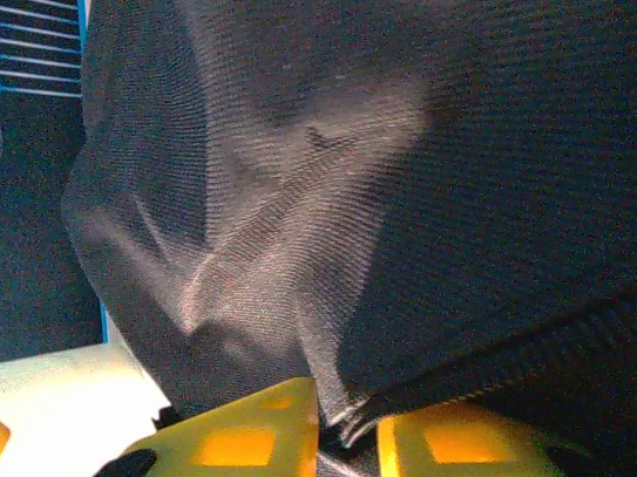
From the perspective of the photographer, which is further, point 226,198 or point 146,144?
point 146,144

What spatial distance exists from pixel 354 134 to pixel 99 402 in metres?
0.503

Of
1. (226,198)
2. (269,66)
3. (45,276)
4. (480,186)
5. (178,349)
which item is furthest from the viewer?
(45,276)

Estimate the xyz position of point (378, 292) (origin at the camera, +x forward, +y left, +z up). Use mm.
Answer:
(78, -10, -9)

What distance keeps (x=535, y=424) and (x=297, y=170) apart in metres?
0.060

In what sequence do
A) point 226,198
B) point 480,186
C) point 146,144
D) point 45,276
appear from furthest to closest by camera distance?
point 45,276 > point 146,144 > point 226,198 > point 480,186

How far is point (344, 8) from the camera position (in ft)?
0.227

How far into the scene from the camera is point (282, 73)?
0.273ft

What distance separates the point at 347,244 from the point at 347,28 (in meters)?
0.036

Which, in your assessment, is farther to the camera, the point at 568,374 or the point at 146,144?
the point at 146,144

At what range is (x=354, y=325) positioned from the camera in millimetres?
83

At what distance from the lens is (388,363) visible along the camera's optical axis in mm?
76

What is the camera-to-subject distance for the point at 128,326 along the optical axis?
0.538 ft

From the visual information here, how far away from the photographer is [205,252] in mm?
117

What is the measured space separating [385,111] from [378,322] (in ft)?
0.115

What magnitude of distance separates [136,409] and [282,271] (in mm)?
467

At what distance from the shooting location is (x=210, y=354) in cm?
14.3

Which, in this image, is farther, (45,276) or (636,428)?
(45,276)

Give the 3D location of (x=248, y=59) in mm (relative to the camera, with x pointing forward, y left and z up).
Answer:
(88, 13, 35)

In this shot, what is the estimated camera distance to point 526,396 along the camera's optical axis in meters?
0.071

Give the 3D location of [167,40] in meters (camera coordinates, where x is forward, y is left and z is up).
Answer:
(0.115, 0.038, 0.049)

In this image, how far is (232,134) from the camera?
3.81 inches

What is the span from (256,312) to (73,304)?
0.491 metres
